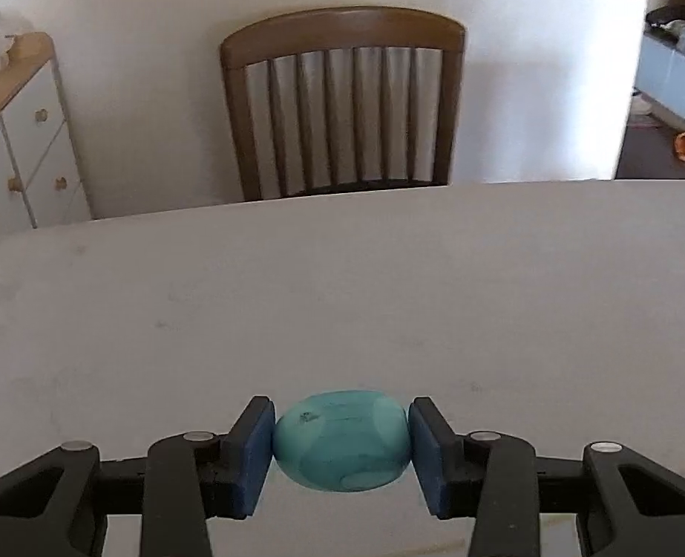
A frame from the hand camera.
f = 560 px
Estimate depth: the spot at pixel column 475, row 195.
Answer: 46 cm
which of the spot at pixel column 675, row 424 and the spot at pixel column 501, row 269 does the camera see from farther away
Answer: the spot at pixel column 501, row 269
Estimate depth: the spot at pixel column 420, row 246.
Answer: 41 cm
